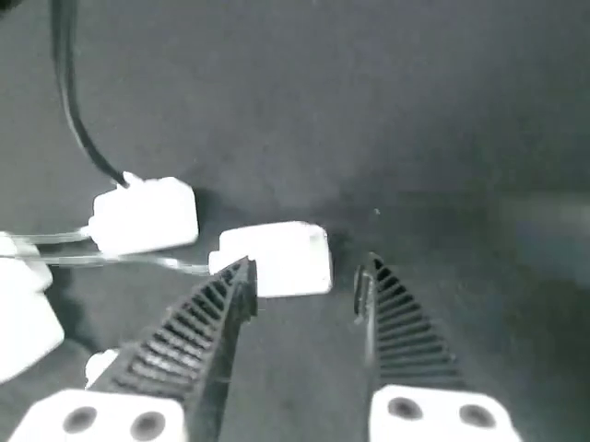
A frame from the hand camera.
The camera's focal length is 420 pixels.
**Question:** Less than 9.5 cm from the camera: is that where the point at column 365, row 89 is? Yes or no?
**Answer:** No.

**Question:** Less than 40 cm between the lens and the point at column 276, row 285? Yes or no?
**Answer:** Yes.

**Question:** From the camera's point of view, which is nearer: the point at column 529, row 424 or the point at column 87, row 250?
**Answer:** The point at column 529, row 424.

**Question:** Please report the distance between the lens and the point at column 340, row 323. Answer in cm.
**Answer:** 19.0 cm.

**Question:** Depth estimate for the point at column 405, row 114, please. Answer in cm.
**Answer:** 19.4 cm.

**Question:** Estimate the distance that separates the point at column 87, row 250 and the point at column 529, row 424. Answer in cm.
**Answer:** 22.5 cm.

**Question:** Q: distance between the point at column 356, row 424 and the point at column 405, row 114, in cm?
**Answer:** 14.0 cm.

